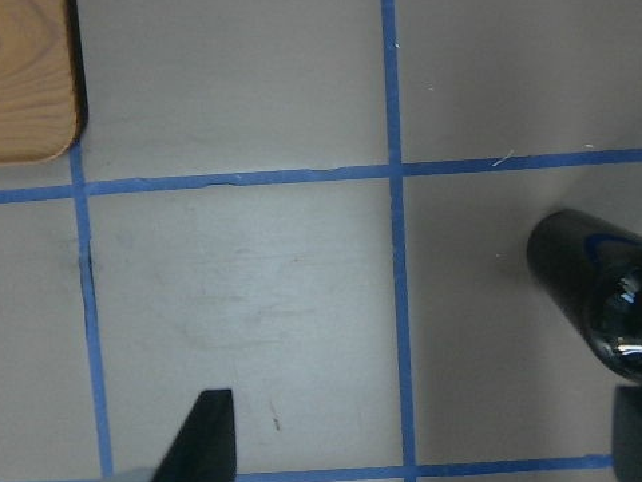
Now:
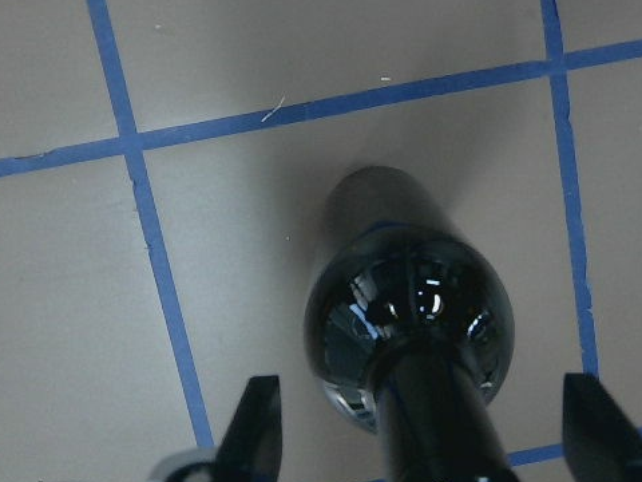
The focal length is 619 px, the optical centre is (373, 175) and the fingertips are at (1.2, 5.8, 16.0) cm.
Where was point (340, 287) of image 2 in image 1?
[610, 284]
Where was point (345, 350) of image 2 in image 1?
[620, 320]
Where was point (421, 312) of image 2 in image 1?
out of view
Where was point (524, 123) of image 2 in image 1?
out of view
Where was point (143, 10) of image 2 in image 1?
[423, 77]
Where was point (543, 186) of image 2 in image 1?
out of view
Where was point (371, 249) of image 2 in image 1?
[625, 261]
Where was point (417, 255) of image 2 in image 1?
out of view
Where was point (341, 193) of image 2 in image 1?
[553, 225]
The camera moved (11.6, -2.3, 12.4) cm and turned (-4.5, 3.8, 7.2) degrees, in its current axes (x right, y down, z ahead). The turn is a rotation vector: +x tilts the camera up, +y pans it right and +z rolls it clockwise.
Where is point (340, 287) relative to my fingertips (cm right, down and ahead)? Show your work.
Match in image 1: (610, 284)
Lens distortion: small
With the camera's turn undone = (610, 284) rotated by (4.5, -3.8, -7.2) degrees = (571, 206)
Shift in x = 571 − 340 = 231 px
Pixels from centre = 571 − 373 = 198 px
Depth = (focal length × move right − pixels from centre × move ahead) ÷ shift = (619 × 11.6 − 198 × 12.4) ÷ 231 = (7180.4 − 2455.2) ÷ 231 = 4725.2 ÷ 231 = 20.5 cm
Right of the camera = (x − centre x) × depth ÷ focal length = (340 − 373) × 20.5 ÷ 619 = -1.1 cm
Down from the camera = (y − centre y) × depth ÷ focal length = (287 − 175) × 20.5 ÷ 619 = 3.7 cm
Offset = (right, down, depth) − fingertips = (-1.1, 3.7, 20.5) − (1.2, 5.8, 16.0) = (-2.3, -2.1, 4.5) cm
Between the fingers? no
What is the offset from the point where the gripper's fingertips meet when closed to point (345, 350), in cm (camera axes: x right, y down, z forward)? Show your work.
Match in image 1: (620, 320)
Lens distortion: small
With the camera's turn undone = (620, 320) rotated by (4.5, -3.8, -7.2) degrees = (583, 239)
Shift in x = 583 − 345 = 238 px
Pixels from centre = 583 − 373 = 210 px
Depth = (focal length × move right − pixels from centre × move ahead) ÷ shift = (619 × 11.6 − 210 × 12.4) ÷ 238 = (7180.4 − 2604) ÷ 238 = 4576.4 ÷ 238 = 19.2 cm
Right of the camera = (x − centre x) × depth ÷ focal length = (345 − 373) × 19.2 ÷ 619 = -0.9 cm
Down from the camera = (y − centre y) × depth ÷ focal length = (350 − 175) × 19.2 ÷ 619 = 5.4 cm
Offset = (right, down, depth) − fingertips = (-0.9, 5.4, 19.2) − (1.2, 5.8, 16.0) = (-2.1, -0.4, 3.2) cm
Between the fingers? no
